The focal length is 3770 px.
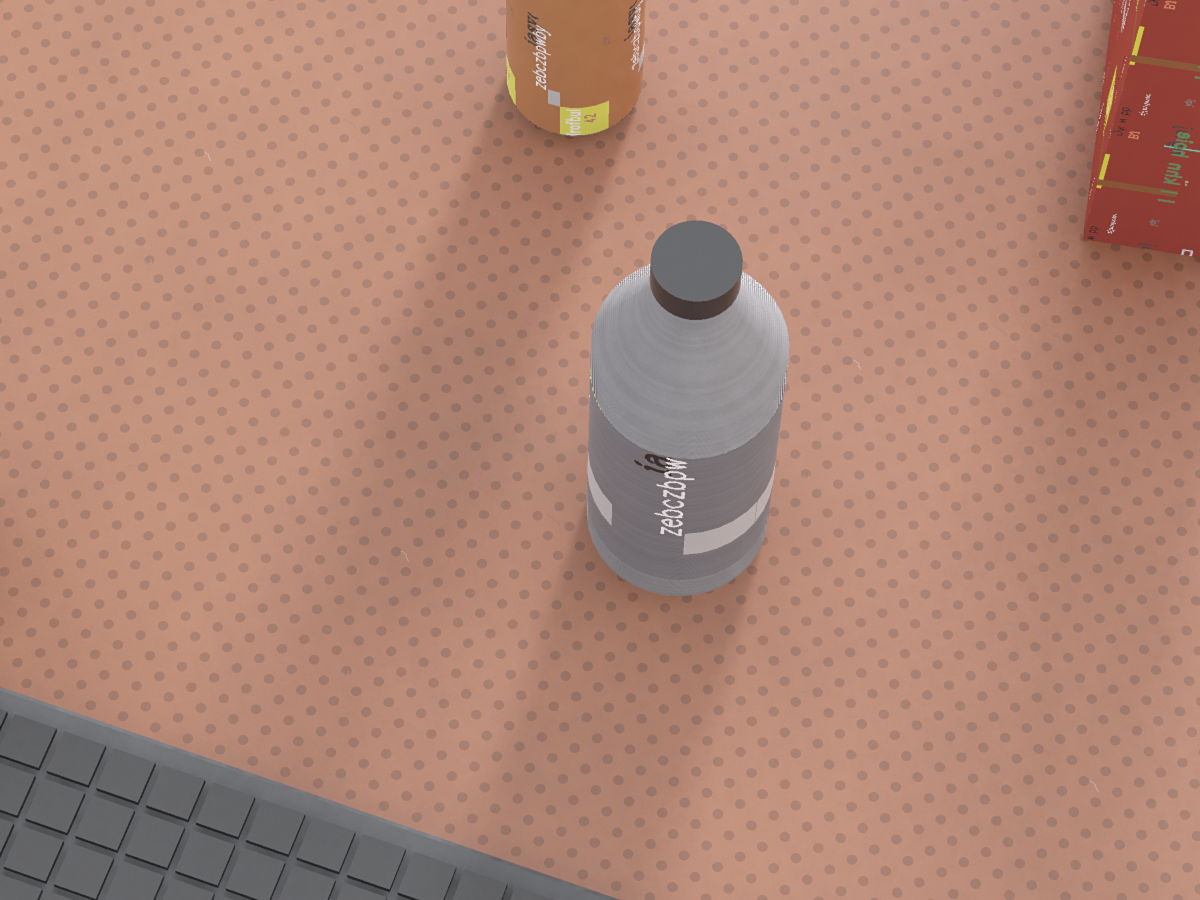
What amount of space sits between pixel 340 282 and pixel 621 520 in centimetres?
16.9

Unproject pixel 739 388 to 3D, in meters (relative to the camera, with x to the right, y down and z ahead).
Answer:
(0.047, -0.021, 1.258)

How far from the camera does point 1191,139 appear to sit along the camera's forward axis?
137.5 centimetres

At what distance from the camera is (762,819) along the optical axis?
135.0cm

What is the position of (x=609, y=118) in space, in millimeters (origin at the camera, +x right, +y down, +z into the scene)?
(4, -128, 1461)

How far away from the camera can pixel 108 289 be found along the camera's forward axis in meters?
1.439

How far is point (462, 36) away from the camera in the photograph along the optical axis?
4.887ft

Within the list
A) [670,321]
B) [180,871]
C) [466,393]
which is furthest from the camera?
[466,393]

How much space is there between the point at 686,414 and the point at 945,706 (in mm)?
180

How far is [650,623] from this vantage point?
1382 millimetres

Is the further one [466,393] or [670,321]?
[466,393]

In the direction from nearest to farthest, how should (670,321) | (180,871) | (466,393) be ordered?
1. (670,321)
2. (180,871)
3. (466,393)

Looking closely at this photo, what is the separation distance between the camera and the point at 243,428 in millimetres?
1414

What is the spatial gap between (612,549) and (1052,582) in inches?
6.44

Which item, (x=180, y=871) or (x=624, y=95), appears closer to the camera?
(x=180, y=871)

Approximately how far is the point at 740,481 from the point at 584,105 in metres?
0.203

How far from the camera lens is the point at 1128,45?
1.359 m

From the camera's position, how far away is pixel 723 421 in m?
1.263

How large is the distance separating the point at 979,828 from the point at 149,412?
0.346 m

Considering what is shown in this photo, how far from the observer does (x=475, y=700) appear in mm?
1368

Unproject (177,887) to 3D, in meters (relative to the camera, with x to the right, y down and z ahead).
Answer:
(-0.147, 0.153, 1.318)

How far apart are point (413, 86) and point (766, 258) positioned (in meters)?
0.156
